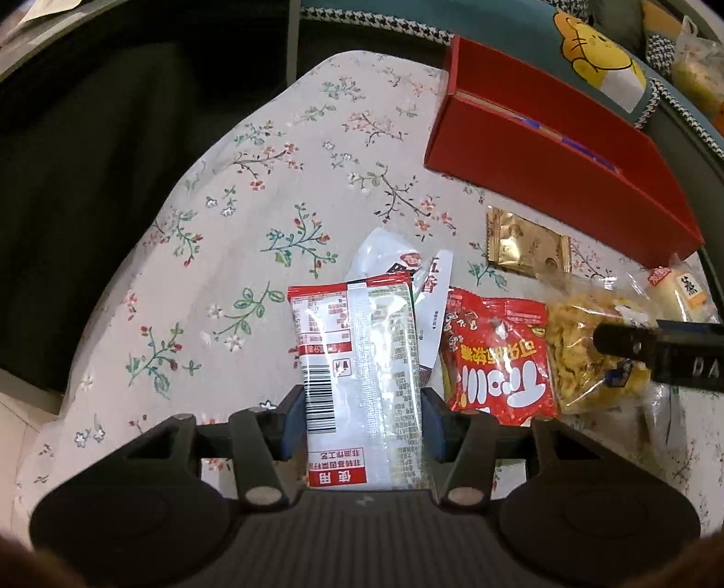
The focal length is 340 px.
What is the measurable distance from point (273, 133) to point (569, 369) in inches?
10.74

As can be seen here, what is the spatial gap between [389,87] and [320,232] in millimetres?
216

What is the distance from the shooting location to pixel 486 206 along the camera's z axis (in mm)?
249

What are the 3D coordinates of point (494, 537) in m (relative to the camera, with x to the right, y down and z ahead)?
(0.023, 0.041, 0.044)

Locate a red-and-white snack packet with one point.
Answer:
(357, 363)

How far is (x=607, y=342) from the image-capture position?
5.88 inches

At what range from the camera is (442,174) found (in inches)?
10.14

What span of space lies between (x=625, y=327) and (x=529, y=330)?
0.057 meters

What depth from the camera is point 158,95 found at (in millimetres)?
328

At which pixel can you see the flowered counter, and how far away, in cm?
(251, 189), 22.0 cm

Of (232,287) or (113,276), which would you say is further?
(113,276)

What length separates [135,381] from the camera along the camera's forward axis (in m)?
0.148

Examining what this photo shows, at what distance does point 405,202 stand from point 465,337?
110 millimetres

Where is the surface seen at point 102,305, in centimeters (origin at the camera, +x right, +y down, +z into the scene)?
(-23.1, 0.7, 24.1)

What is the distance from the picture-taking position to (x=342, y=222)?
22.0 cm

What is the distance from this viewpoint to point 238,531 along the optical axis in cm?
4.6

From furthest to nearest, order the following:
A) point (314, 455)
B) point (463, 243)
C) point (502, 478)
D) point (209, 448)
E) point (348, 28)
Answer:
point (348, 28), point (463, 243), point (502, 478), point (314, 455), point (209, 448)

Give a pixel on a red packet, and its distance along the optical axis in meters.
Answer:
(497, 350), 0.171 meters

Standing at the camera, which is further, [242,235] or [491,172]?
[491,172]

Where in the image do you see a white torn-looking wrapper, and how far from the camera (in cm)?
(389, 258), 19.0 cm

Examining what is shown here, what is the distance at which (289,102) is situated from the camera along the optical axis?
28.3 centimetres
